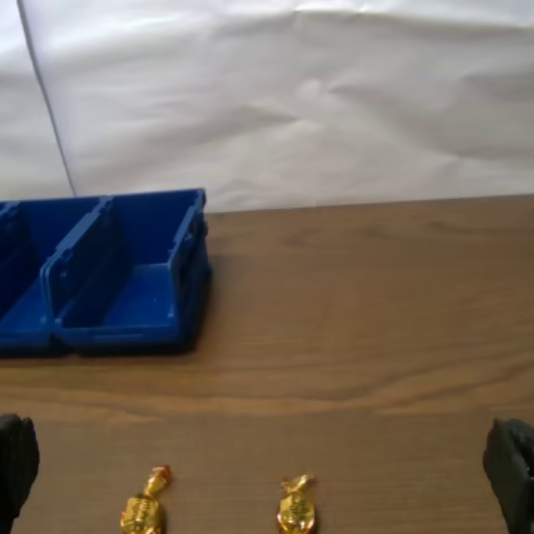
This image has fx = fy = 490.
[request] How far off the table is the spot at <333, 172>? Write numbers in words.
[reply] five centimetres
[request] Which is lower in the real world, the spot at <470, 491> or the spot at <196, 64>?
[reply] the spot at <470, 491>
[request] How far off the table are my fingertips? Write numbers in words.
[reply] seventeen centimetres
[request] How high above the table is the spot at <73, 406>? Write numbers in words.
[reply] zero centimetres
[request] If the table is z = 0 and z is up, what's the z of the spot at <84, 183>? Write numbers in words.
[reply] five centimetres
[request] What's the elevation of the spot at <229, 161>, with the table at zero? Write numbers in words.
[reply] seven centimetres
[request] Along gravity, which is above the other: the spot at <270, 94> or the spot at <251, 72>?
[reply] the spot at <251, 72>
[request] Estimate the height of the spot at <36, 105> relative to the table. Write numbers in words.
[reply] fifteen centimetres
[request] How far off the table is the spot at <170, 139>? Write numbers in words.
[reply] ten centimetres
